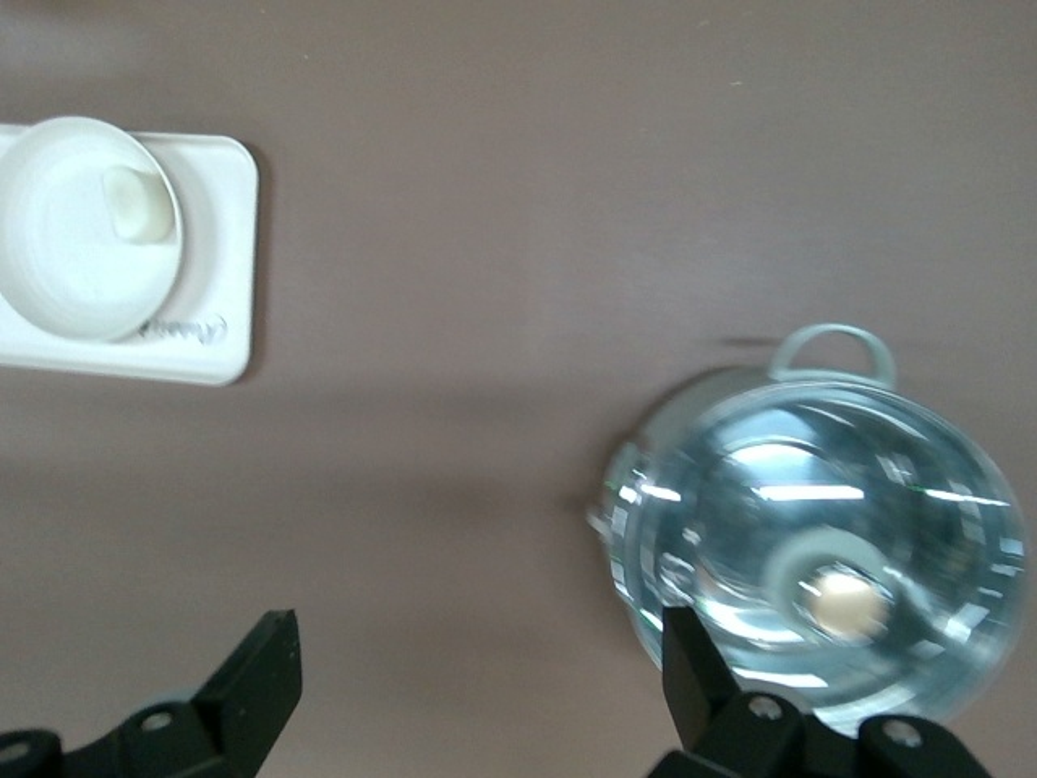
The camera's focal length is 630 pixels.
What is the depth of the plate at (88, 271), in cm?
56.4
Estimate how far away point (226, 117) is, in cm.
55.8
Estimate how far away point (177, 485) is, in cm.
59.1
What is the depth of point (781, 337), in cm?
51.2
